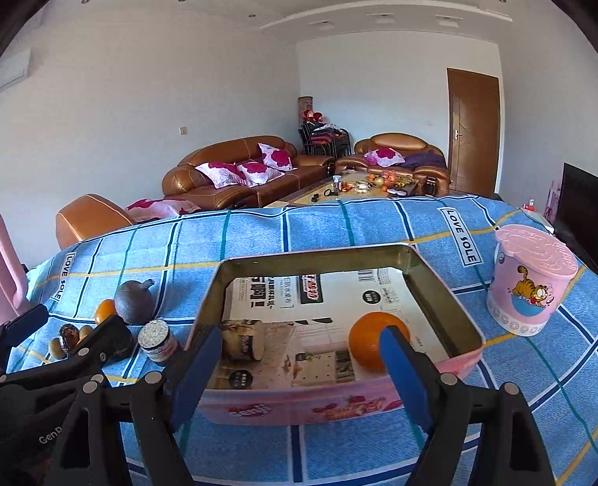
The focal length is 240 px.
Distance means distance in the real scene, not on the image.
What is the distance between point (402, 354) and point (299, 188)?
263.1 cm

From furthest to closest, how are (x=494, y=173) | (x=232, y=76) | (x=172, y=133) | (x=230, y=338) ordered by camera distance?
1. (x=494, y=173)
2. (x=232, y=76)
3. (x=172, y=133)
4. (x=230, y=338)

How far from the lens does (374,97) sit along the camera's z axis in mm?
3355

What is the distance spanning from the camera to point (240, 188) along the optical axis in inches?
78.80

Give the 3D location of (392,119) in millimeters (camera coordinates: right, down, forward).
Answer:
(1506, -2029, 3383)

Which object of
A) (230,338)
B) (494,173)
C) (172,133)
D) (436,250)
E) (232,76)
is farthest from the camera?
(494,173)

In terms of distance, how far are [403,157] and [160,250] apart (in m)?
3.381

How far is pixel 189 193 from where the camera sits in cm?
200.9

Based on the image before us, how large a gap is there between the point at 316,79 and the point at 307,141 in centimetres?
131.9

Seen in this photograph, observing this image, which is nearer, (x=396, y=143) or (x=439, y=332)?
(x=439, y=332)

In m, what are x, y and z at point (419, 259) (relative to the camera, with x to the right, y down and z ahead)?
(0.117, 0.014, 0.216)

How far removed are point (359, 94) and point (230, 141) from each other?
2365 mm

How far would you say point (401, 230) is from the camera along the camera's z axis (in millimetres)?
288

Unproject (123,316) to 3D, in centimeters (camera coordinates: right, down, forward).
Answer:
(-18.6, 7.3, 19.9)

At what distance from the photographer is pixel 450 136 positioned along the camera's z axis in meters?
3.050

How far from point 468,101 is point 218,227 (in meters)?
4.247

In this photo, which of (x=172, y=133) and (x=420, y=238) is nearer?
(x=420, y=238)

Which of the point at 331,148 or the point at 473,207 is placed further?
the point at 331,148

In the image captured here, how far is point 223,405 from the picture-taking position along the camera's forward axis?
0.365 feet

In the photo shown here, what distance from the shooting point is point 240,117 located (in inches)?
113.62

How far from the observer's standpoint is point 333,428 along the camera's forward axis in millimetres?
123

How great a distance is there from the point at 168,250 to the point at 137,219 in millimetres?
1056

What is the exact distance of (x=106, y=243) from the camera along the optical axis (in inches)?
11.90
